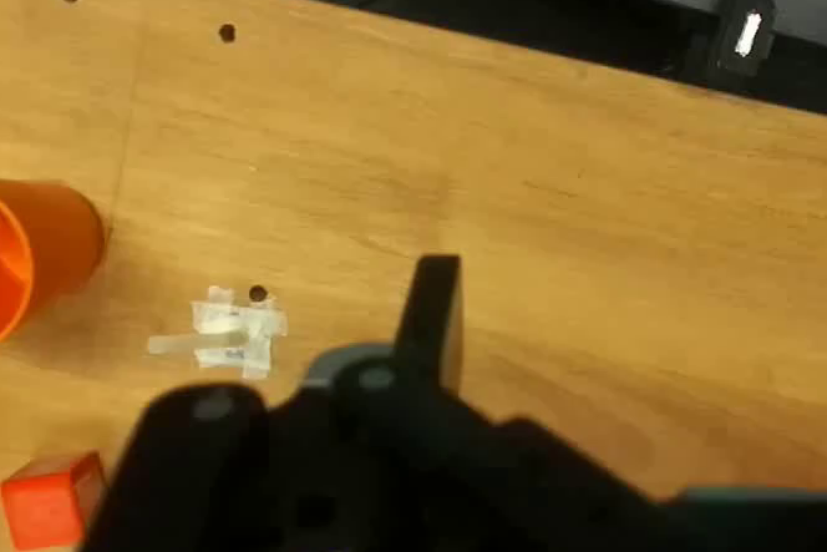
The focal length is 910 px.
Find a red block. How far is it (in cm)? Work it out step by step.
Pixel: (55, 487)
Edge pixels: (49, 457), (59, 545)
Apparent size = sqrt((59 - 49)^2 + (545 - 457)^2) = 89 px
Physical size: about 4.3 cm
Distance from the camera = focal length * physical size / apparent size = 910 * 4.3 / 89 = 44.0 cm
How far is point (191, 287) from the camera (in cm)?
46.6
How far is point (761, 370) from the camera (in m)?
0.464
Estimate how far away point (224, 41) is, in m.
0.453
